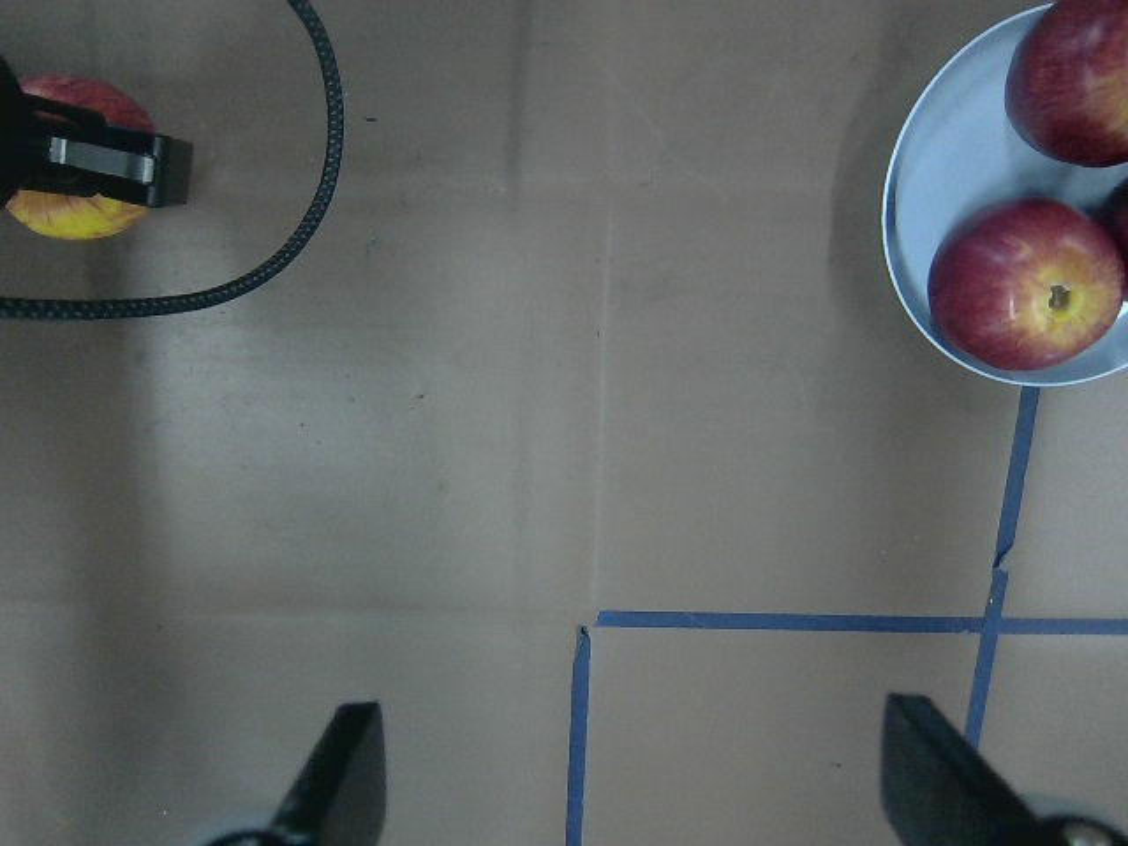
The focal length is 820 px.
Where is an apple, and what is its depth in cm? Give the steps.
Pixel: (1028, 274)
Endpoints: (1027, 200), (1027, 369)
Span in pixels = 369 - 200 = 169 px
True span ≈ 7.7 cm
Depth = focal length · true span / span in pixels = 820 · 7.7 / 169 = 37.4 cm
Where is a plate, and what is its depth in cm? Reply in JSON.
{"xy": [961, 159], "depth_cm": 40.4}
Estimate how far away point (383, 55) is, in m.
0.40
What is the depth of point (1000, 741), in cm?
49.4
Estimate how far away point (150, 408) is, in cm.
43.6
